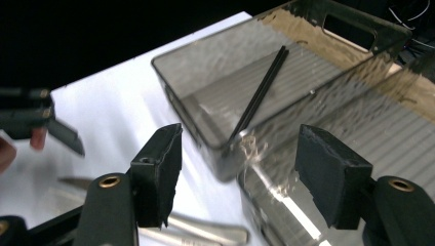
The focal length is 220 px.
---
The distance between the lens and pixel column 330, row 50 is 35 centimetres.
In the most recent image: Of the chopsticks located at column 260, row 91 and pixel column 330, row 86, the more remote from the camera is the chopsticks located at column 260, row 91.
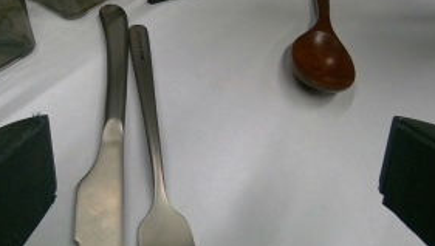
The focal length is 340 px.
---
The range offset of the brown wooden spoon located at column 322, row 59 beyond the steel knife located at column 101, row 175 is 6 centimetres.
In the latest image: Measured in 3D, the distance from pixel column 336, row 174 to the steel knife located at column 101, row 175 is 12 centimetres.
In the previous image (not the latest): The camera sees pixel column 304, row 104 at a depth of 21 centimetres.
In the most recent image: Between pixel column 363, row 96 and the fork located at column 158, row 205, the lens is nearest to the fork located at column 158, row 205.
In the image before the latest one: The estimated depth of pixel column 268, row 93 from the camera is 32 centimetres.
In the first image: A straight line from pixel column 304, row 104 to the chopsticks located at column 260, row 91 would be 11 centimetres long.
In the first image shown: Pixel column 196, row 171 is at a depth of 26 centimetres.
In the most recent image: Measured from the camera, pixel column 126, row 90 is 19 centimetres away.
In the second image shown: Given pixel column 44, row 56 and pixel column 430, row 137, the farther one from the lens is pixel column 44, row 56.
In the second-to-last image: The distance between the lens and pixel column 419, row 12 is 109 centimetres.
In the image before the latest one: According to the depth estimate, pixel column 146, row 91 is 35 centimetres from the camera.
